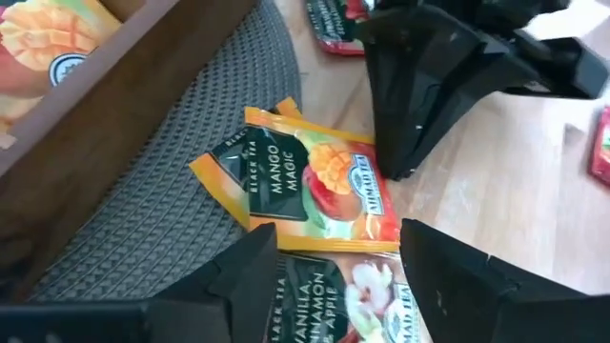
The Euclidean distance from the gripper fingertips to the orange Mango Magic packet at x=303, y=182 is 1.6 in.
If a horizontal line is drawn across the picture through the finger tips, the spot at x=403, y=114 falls above it.
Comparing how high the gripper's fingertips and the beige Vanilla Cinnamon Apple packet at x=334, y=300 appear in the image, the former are higher.
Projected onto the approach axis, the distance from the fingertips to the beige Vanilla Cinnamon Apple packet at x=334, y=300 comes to 0.2 in.
